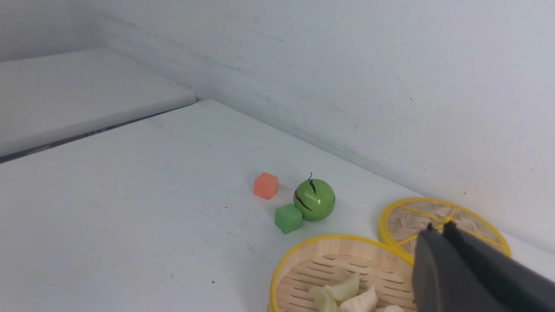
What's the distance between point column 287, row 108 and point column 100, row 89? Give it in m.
Looks like 0.610 metres.
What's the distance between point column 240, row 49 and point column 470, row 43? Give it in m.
Looks like 0.589 metres.
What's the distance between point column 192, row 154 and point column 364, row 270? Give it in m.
Looks like 0.522 metres.
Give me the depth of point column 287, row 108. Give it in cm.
Estimated at 101.4 centimetres.
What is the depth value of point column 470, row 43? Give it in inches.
Maybe 26.1 inches.
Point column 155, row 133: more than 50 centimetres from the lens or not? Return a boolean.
true
